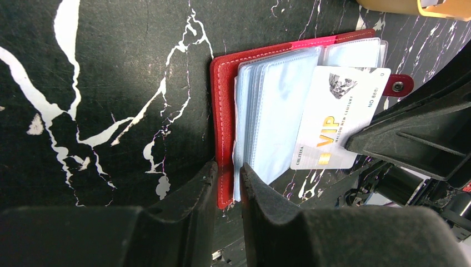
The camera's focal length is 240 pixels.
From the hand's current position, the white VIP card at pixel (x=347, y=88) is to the right.
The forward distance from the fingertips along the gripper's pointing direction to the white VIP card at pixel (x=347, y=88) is 4 cm.
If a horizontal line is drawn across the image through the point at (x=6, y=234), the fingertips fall above it.
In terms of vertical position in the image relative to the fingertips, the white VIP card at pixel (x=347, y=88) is further up.
